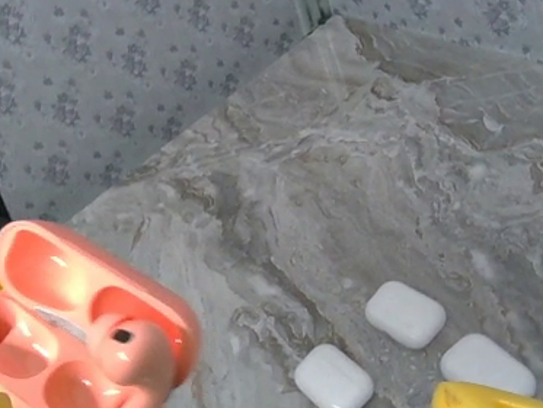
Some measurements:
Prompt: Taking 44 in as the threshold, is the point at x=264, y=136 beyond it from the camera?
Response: No

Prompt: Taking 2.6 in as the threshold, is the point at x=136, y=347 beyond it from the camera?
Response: Yes

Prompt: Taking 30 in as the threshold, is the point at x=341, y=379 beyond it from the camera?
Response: No

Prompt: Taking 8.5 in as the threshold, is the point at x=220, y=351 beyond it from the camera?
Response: Yes

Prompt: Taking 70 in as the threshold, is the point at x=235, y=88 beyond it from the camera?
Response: No

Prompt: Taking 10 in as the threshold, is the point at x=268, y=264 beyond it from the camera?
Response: Yes

